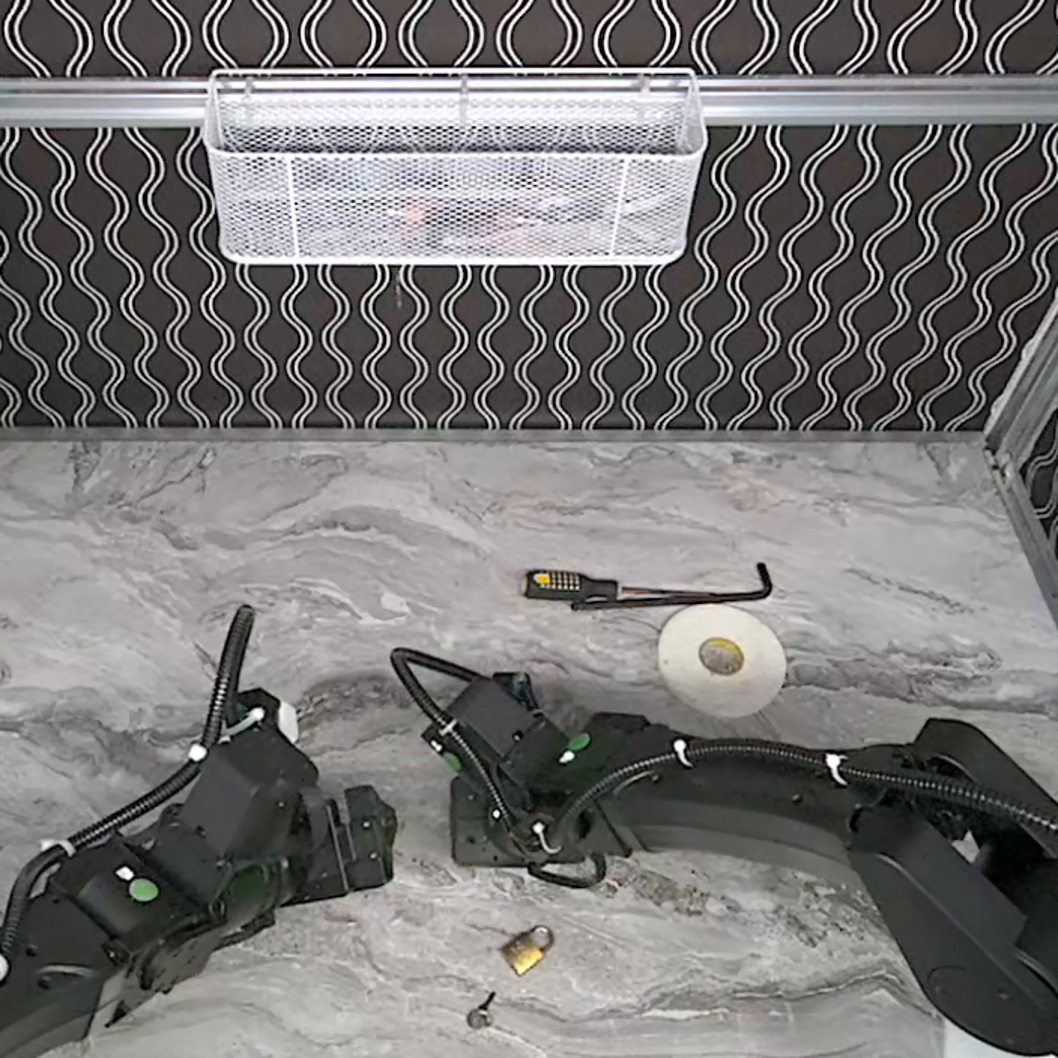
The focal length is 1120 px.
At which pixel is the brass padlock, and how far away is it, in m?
(525, 952), 0.866 m
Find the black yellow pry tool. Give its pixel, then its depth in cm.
(577, 589), 106.9 cm
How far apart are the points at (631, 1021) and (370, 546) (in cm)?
50.5
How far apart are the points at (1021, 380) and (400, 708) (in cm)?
75.3
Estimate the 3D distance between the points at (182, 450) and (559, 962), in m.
0.657
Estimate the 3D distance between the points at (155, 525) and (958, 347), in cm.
85.4
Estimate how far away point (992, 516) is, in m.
1.158
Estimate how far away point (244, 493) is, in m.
1.174
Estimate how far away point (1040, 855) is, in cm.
52.2
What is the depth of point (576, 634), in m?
1.064
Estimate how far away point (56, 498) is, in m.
1.173
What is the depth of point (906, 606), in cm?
108.8
